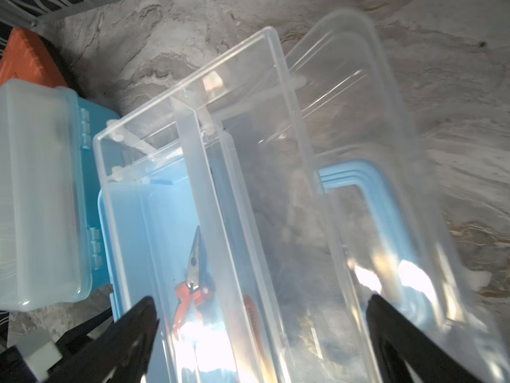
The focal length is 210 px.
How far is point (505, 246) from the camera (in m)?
0.172
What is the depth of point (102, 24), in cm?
39.0
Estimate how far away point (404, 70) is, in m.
0.201
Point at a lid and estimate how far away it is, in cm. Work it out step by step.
Position in the image: (30, 261)
Opposite edges: (23, 81), (33, 308)
Size in pixels = √((33 - 23)² + (308 - 81)²) = 227 px
Actual size ≈ 25.4 cm
Distance from the camera = focal length × actual size / size in pixels = 210 × 25.4 / 227 = 23.5 cm
